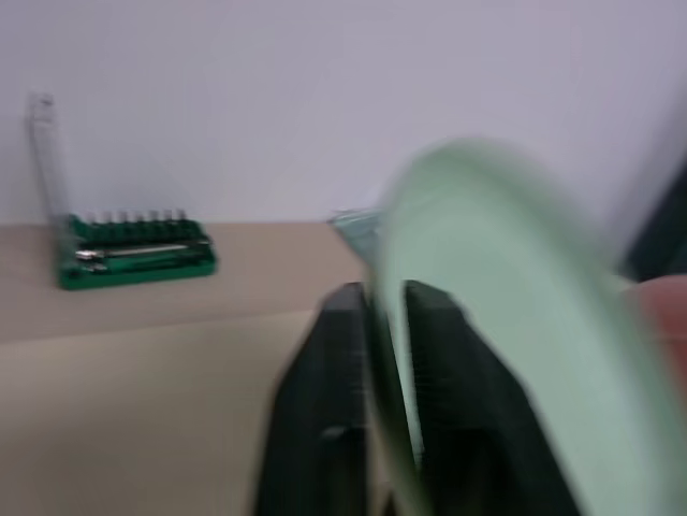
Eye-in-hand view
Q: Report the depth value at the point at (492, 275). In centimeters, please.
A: About 17.5 cm from the camera.
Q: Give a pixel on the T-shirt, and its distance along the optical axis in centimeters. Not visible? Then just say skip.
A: skip
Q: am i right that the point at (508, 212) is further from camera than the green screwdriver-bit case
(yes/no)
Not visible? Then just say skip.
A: no
